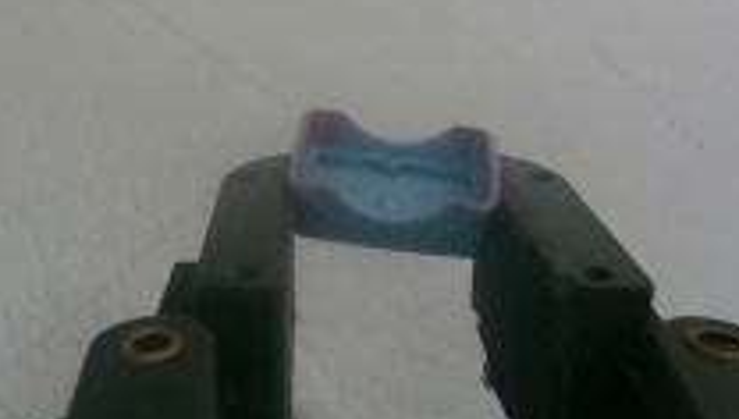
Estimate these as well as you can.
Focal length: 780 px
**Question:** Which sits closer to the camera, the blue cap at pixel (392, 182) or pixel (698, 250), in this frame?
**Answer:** the blue cap at pixel (392, 182)

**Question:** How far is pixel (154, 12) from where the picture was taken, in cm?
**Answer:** around 19.3 centimeters

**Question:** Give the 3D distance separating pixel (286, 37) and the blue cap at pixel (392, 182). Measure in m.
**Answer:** around 0.124 meters

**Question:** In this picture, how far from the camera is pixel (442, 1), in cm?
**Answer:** around 22.6 centimeters

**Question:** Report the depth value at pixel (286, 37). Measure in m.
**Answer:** around 0.200 meters

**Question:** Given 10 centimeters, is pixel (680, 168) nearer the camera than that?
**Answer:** nope

